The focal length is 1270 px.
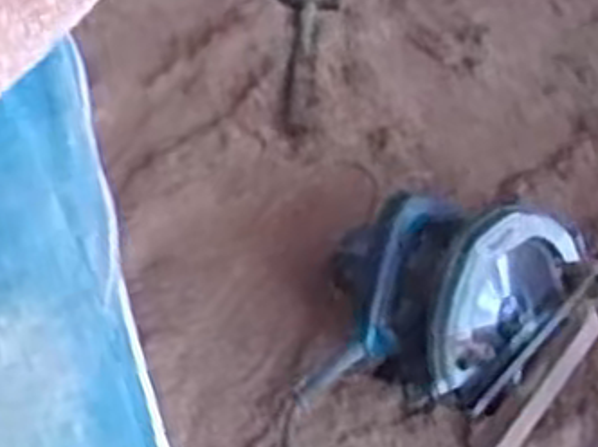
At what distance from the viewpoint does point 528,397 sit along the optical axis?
3.857ft

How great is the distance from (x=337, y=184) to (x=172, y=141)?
0.661ft

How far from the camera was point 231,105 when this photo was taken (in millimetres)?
1494

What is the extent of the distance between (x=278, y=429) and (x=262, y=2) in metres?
0.601

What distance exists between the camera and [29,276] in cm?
52.6

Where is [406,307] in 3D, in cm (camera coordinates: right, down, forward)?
(9.9, 7.8, 116.7)

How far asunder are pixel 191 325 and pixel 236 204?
149mm

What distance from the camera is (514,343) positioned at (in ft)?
3.905

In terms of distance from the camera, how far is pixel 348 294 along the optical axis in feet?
4.082

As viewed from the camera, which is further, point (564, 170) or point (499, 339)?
point (564, 170)

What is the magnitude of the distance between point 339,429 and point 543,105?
46.6cm

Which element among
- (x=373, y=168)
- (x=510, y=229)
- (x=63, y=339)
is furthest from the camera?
(x=373, y=168)

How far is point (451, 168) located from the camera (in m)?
1.444

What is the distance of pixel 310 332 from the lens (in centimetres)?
126.3

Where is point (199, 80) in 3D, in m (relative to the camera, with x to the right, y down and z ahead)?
(-0.118, -0.170, 1.521)

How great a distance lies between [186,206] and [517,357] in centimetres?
42.4

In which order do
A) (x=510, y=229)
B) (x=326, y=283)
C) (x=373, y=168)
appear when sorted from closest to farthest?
(x=510, y=229), (x=326, y=283), (x=373, y=168)

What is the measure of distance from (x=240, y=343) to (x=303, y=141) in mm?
268

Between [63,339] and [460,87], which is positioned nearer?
[63,339]

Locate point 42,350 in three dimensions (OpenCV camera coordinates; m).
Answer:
(-0.110, 0.055, 0.554)

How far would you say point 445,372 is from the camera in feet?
3.686

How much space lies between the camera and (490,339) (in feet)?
3.836

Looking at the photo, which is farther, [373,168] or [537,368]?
[373,168]
